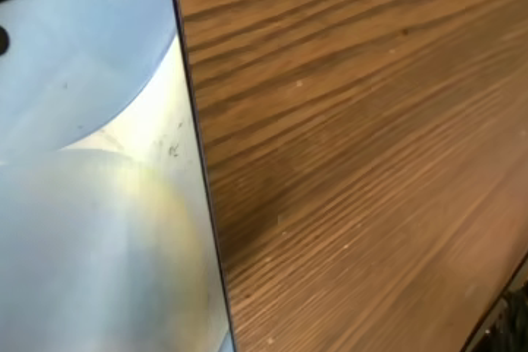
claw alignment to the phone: 1.8 inches to the left, then 0.5 inches up
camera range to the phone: 3.3 inches
